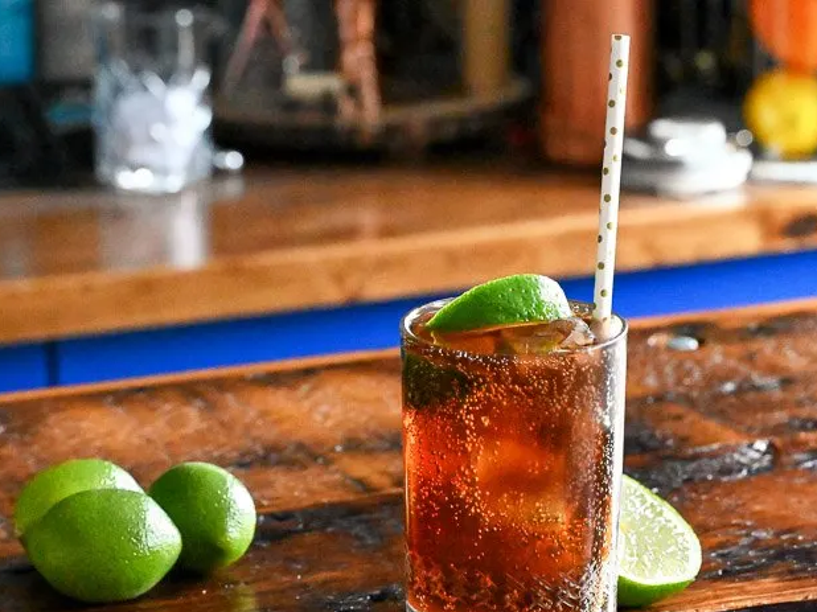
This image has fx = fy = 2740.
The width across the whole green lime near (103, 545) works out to 5 centimetres.
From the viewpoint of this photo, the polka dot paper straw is 87 centimetres away.
